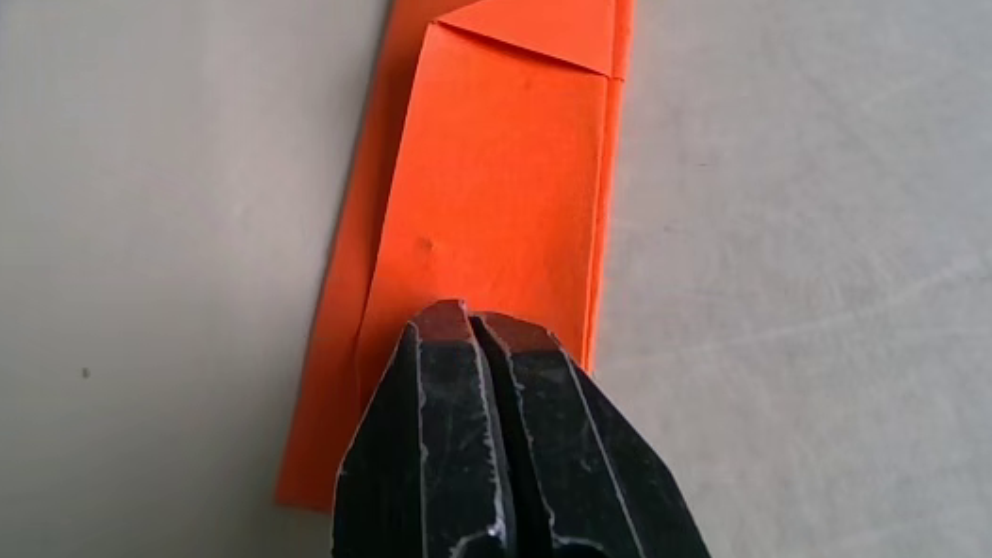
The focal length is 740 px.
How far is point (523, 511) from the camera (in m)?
0.062
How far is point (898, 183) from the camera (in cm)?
10.7
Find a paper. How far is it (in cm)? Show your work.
Location: (479, 191)
Edge pixels: (352, 174), (603, 235)
Size in the image = sqrt((603 - 352)**2 + (235 - 174)**2) = 258 px
Real size ~ 4.1 cm
Distance = focal length * real size / size in the image = 740 * 4.1 / 258 = 11.8 cm
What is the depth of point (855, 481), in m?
0.089
